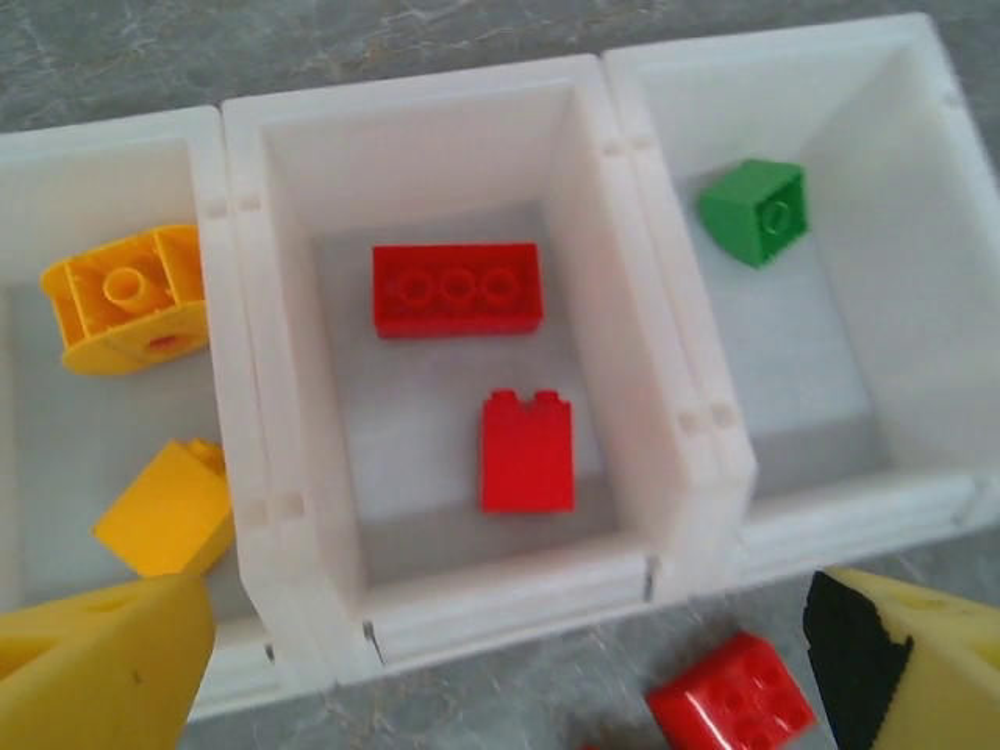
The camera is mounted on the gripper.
For someone standing across from the camera and looking straight back at it, is the red lego @ x=432, y=289 to the left or right of the block @ x=752, y=210? Format: JSON
Answer:
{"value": "right"}
If I push the block @ x=752, y=210 from its left side, will it move away from the centre or toward the centre of the photo? Format: JSON
Answer:
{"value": "away from the centre"}
If the robot collected items in top-down order as shown in the photo, which of the block @ x=752, y=210 or the small orange-yellow studded plastic brick @ x=167, y=524 would be collected earlier? Format: JSON
Answer:
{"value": "the block"}
Would a robot that believes the red lego @ x=432, y=289 is further left than the small orange-yellow studded plastic brick @ x=167, y=524 in this view be mistaken? Format: JSON
Answer:
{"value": "yes"}
Which sideways direction, right or left, would bring the gripper nearer to the small orange-yellow studded plastic brick @ x=167, y=524 as the camera sees it? Format: JSON
Answer:
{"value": "left"}
